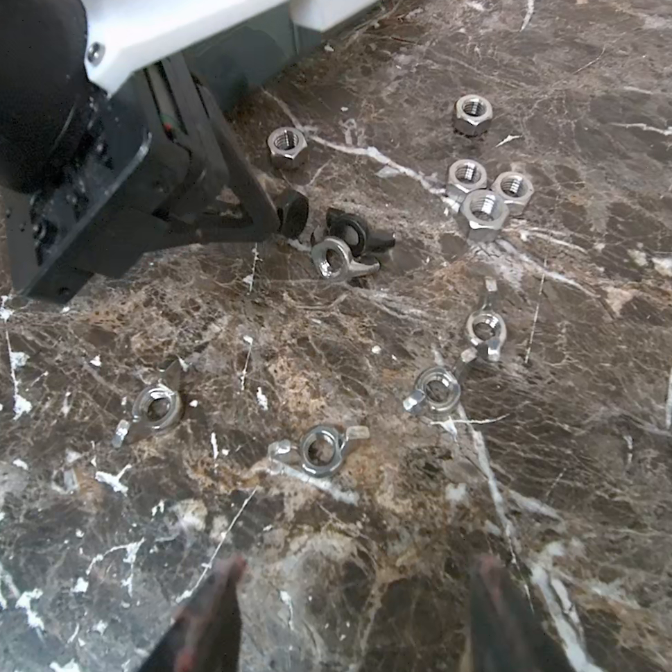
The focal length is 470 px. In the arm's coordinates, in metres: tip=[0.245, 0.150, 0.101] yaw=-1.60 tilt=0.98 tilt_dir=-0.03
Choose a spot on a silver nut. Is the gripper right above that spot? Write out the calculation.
Silver nut: pixel (481, 217)
Spot straight below the gripper: (354, 599)
Offset right in the picture ≈ 0.068 m
Offset up in the picture ≈ 0.171 m
Picture right, in the arm's axes = (cos(yaw), sin(yaw)) = (cos(-1.60), sin(-1.60)) = (-0.029, -1.000)
Picture up, in the arm's axes = (-sin(yaw), cos(yaw)) = (1.000, -0.029)
Move = offset right × picture right + offset up × picture up = 0.068 × (-0.029, -1.000) + 0.171 × (1.000, -0.029) = (0.169, -0.073) m
Goal = tip + move = (0.245, 0.150) + (0.169, -0.073) = (0.414, 0.077) m
Distance to move = √(0.169² + (-0.073)²) = 0.184 m
Lined up (within 0.02 m)? 0.184 ≥ 0.02, so no
